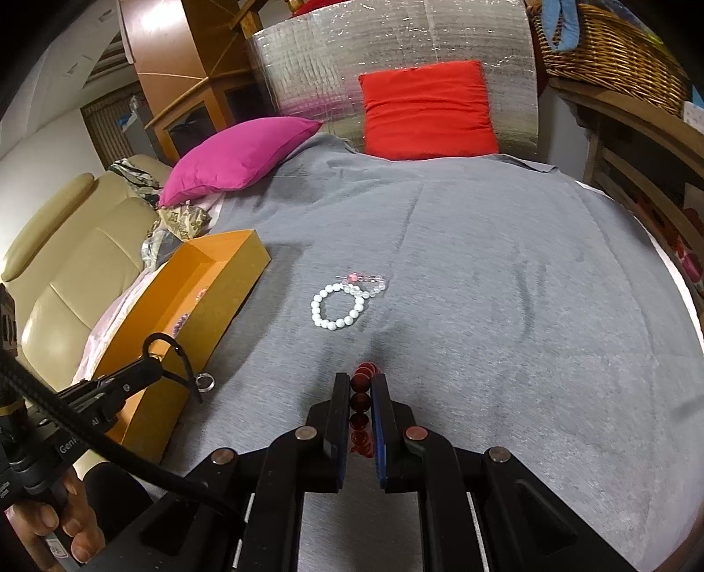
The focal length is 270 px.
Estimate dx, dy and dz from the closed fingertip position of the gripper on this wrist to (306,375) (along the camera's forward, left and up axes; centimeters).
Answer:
(12.8, 4.9, -2.9)

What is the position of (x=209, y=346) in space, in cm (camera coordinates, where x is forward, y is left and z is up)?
(30.8, 18.8, -4.8)

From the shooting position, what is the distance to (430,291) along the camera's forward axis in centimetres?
28.6

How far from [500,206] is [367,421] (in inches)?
16.01

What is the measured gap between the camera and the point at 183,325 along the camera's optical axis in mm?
270

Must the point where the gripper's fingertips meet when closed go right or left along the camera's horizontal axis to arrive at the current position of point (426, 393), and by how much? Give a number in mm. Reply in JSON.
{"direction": "right", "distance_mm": 58}

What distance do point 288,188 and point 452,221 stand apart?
15.47 inches

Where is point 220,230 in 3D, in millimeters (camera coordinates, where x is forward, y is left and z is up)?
(591, 338, 197)

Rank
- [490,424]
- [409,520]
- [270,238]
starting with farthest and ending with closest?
[270,238], [490,424], [409,520]

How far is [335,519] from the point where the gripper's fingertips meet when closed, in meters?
0.13

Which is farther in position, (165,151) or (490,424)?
(165,151)

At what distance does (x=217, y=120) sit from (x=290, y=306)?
0.88 meters

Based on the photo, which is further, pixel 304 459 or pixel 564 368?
pixel 564 368

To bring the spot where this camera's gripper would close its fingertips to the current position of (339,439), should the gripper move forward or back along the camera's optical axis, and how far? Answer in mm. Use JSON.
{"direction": "back", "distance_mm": 53}

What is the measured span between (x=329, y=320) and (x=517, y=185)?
17.39 inches

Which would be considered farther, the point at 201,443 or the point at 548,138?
the point at 548,138

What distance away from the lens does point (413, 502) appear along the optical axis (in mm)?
159

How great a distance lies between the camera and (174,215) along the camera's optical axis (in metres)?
0.64

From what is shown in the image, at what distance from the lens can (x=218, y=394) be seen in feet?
0.87

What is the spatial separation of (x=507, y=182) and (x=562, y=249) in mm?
223

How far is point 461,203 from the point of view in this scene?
1.302 feet

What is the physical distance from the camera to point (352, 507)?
0.544 feet

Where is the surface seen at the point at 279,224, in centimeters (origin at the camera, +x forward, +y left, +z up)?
(50.8, 15.4, 17.1)

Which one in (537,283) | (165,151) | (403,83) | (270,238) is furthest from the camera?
(165,151)

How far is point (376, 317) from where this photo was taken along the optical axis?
0.28m

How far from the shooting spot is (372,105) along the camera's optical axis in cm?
69.1

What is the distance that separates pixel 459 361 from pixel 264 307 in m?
0.25
